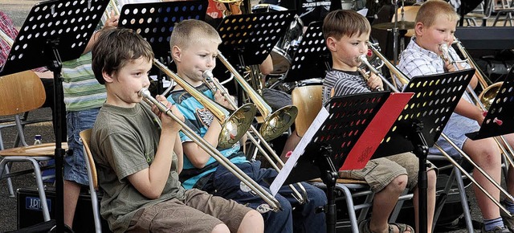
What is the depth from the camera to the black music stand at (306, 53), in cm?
475.8
